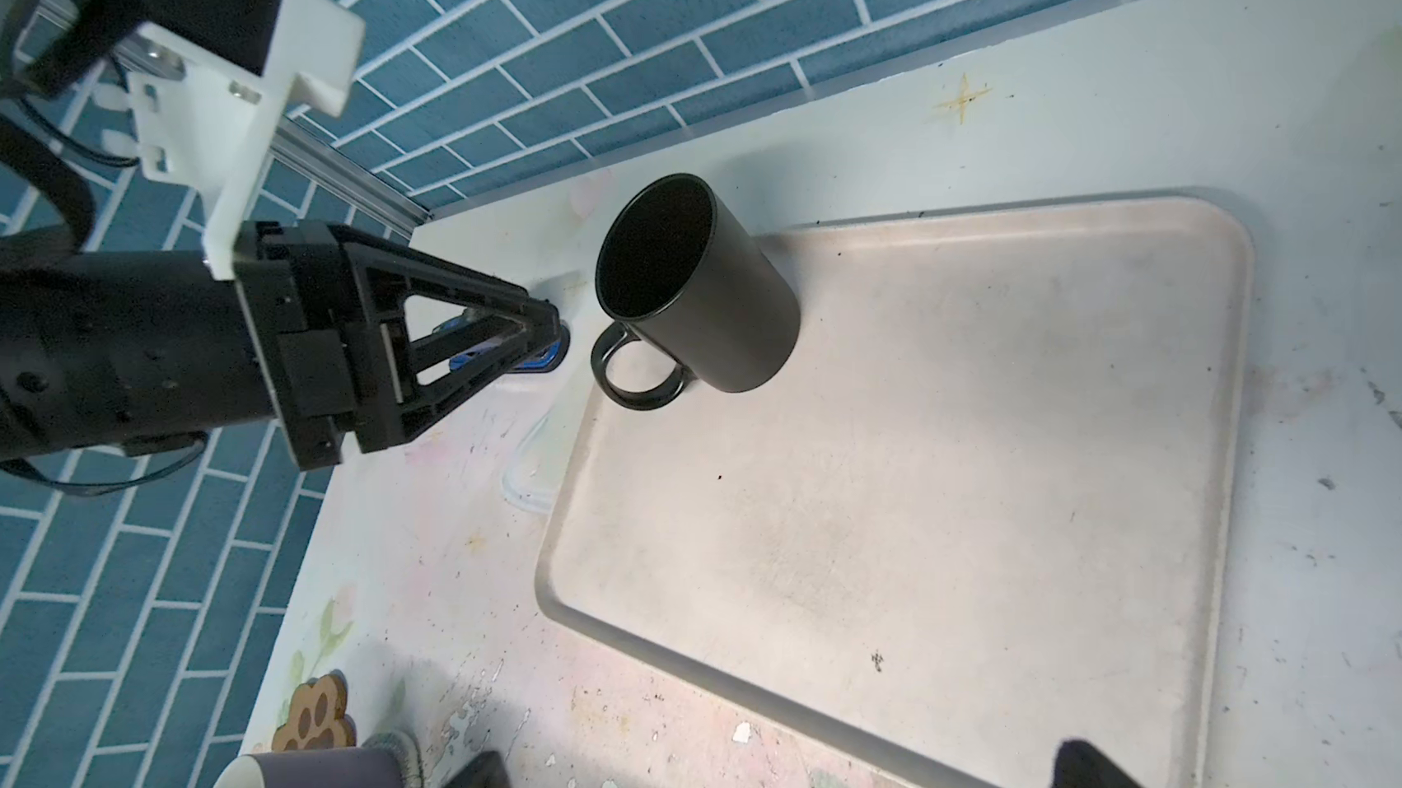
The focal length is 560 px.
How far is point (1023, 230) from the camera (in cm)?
29.9
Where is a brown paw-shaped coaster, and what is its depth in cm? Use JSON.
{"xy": [319, 727], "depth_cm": 48.7}
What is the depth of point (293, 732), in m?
0.505
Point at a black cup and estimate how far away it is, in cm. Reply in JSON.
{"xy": [692, 291], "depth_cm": 28.1}
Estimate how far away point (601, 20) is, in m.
0.424
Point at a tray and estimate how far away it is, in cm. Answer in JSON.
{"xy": [906, 545], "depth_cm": 28.5}
